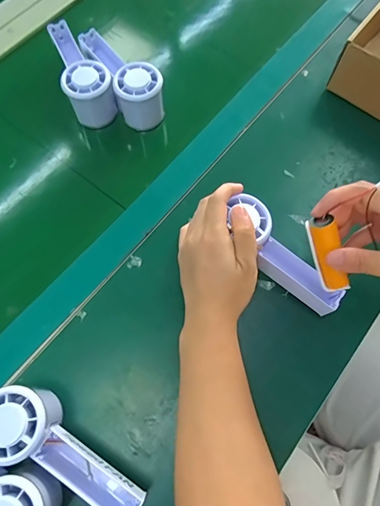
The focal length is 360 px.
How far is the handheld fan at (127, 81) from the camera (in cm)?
46.3
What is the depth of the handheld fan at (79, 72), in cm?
46.3
